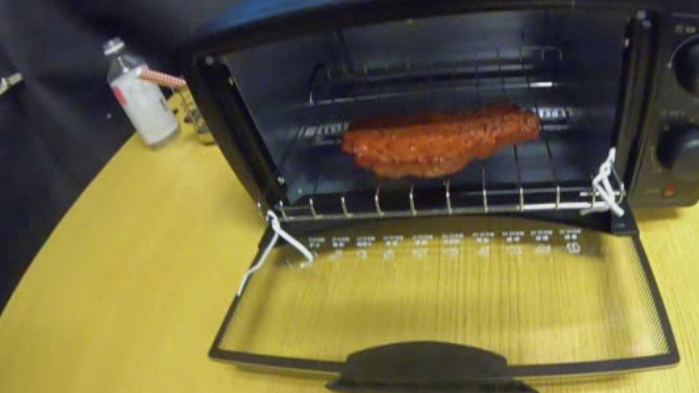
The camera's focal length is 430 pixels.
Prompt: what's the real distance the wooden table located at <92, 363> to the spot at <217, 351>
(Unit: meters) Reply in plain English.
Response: Straight-line distance, the wooden table located at <92, 363> to the spot at <217, 351>: 0.160 m.

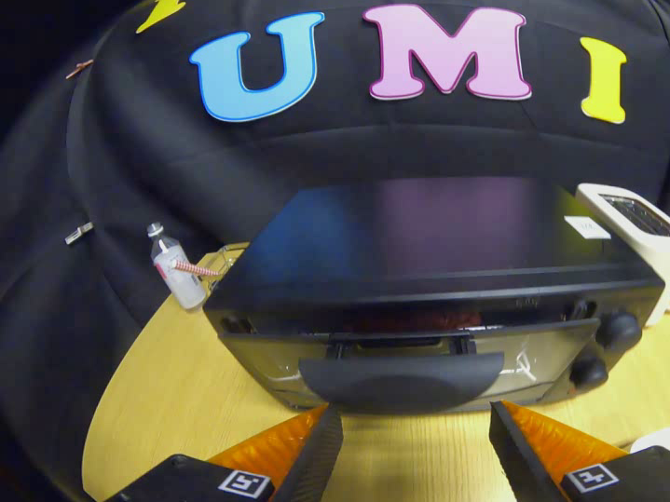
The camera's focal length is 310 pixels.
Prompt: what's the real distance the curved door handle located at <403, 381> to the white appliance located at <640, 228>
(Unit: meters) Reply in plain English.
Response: Straight-line distance, the curved door handle located at <403, 381> to the white appliance located at <640, 228>: 0.362 m.

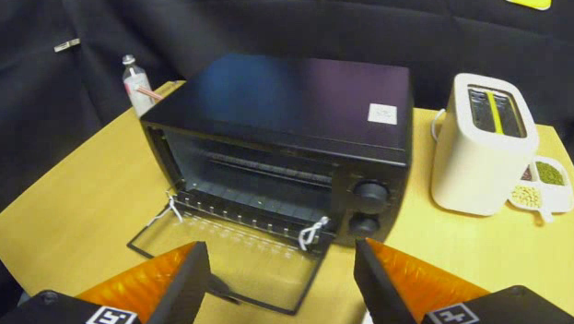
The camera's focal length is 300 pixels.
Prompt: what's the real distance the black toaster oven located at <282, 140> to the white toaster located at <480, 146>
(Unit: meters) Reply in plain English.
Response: Straight-line distance, the black toaster oven located at <282, 140> to the white toaster located at <480, 146>: 0.247 m.

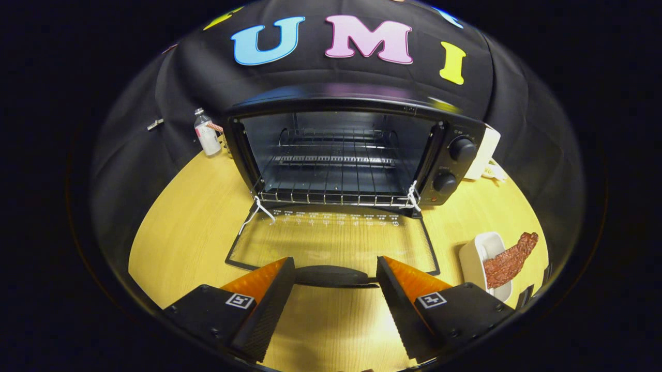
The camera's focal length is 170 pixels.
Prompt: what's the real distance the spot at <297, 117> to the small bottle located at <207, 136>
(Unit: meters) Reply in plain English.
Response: Straight-line distance, the spot at <297, 117> to the small bottle located at <207, 136>: 0.279 m.

